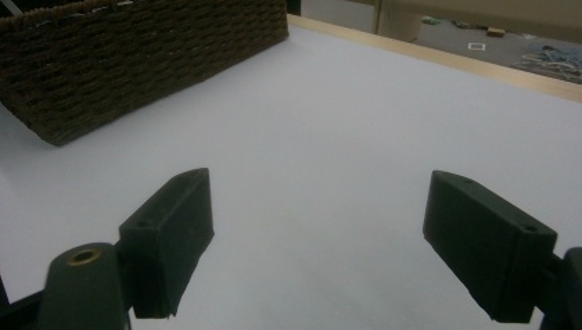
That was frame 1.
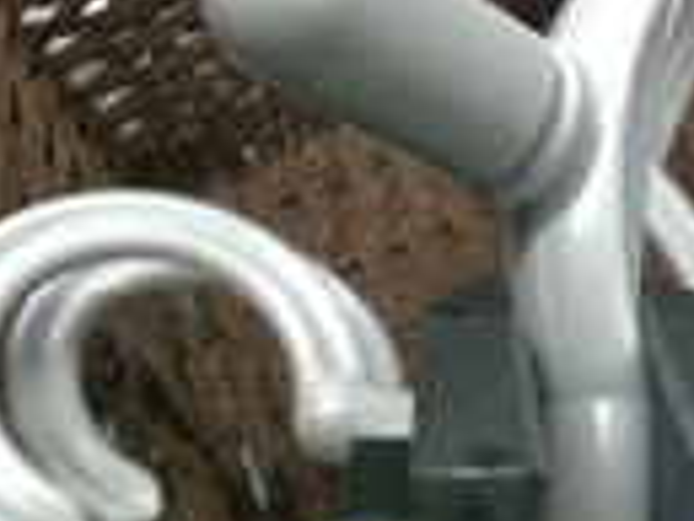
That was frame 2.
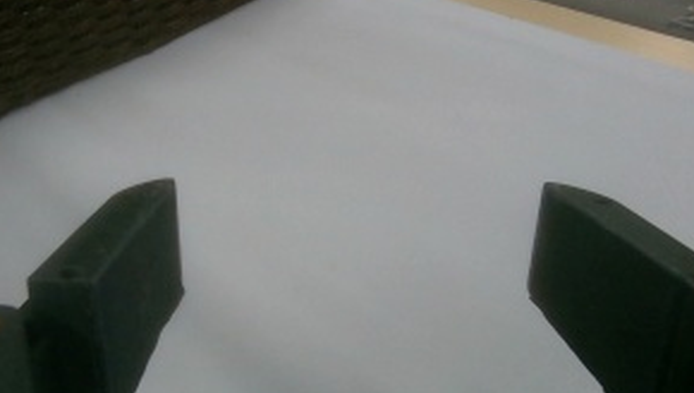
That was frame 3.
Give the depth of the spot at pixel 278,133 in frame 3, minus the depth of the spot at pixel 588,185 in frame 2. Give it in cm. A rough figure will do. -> 23
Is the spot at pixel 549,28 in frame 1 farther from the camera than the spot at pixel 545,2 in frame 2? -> Yes
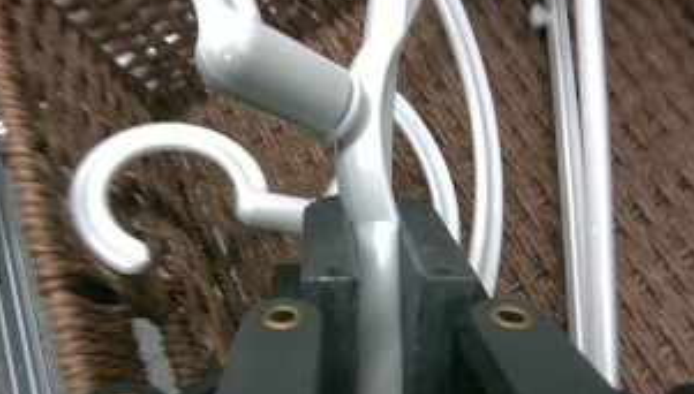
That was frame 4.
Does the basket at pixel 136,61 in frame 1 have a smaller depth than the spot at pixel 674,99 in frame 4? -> No
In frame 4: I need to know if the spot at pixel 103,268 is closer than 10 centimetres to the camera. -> No
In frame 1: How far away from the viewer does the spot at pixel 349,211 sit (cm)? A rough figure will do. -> 24
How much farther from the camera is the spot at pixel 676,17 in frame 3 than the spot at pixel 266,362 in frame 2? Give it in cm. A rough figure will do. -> 155
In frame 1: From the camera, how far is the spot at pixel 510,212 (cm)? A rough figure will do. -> 7
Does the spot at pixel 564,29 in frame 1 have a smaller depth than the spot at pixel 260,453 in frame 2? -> No
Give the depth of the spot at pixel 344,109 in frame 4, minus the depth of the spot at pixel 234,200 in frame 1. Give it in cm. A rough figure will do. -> -16
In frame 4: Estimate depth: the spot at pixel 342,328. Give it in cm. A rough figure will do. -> 8
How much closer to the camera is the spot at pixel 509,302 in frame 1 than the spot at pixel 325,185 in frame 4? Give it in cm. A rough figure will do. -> 17
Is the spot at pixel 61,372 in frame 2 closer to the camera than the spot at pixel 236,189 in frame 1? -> Yes
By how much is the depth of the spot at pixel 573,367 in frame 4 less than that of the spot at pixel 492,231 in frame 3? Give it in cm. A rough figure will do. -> 21
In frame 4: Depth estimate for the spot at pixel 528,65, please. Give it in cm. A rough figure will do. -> 24
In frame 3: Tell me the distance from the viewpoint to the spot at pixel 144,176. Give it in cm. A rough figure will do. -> 30
